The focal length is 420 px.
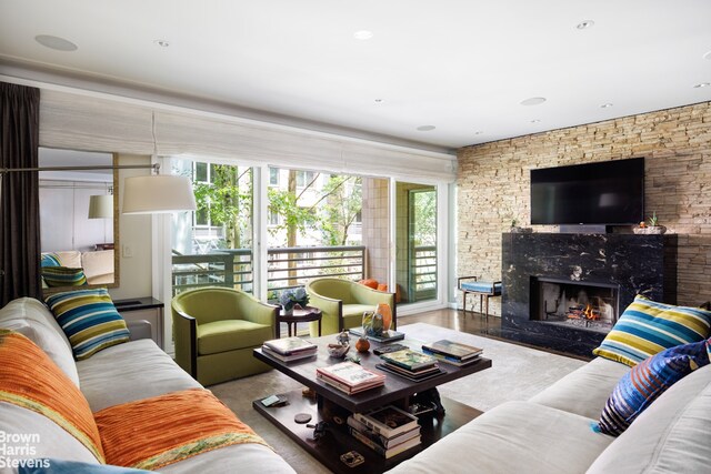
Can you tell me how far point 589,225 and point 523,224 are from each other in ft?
3.02

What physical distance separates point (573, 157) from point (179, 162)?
445cm

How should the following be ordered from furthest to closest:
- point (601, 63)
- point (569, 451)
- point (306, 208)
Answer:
point (306, 208), point (601, 63), point (569, 451)

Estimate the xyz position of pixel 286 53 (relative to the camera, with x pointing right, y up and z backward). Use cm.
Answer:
(-50, 131, -303)

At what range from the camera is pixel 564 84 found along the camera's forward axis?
368 centimetres

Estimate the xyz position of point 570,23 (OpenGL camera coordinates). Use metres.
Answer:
(1.32, 1.31, -2.60)

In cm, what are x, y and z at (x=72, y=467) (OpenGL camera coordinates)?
(-58, -47, -87)

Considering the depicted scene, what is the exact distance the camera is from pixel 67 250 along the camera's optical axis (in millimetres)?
3463

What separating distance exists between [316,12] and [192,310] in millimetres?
2539

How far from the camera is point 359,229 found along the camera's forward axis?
7539 millimetres

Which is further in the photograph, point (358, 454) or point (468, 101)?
point (468, 101)

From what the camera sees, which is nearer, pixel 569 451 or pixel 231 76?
pixel 569 451

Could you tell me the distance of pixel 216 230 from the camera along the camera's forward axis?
439 cm

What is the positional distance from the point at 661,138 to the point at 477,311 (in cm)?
308

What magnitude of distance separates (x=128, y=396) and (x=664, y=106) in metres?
5.17

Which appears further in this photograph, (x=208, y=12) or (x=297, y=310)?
(x=297, y=310)

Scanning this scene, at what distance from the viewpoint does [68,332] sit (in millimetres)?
2703

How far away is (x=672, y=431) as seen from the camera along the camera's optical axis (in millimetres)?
988

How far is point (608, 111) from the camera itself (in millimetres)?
4449

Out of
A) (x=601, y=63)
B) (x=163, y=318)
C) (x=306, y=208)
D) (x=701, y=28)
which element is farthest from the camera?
(x=306, y=208)

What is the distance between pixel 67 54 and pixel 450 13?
8.84 ft

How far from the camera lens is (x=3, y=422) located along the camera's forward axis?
3.39 feet

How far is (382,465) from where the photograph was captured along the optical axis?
2.04 metres
